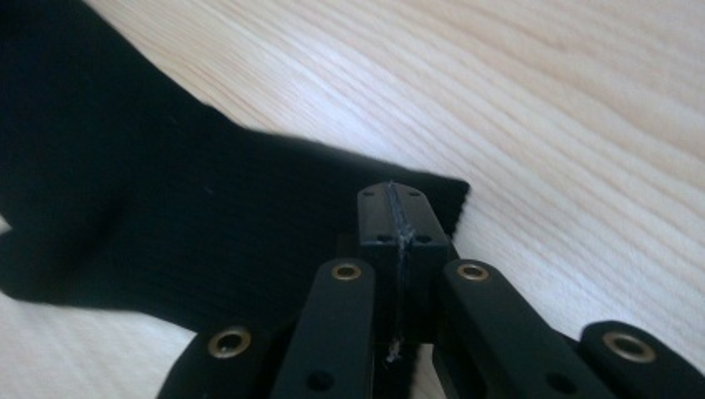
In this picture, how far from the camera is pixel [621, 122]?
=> About 13.6 cm.
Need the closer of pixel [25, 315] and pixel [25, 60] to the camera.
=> Pixel [25, 315] is the nearer one.
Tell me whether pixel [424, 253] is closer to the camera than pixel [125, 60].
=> Yes
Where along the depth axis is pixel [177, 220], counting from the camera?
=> Close to 13.0 cm.
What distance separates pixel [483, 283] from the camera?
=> The depth is 7.0 cm.
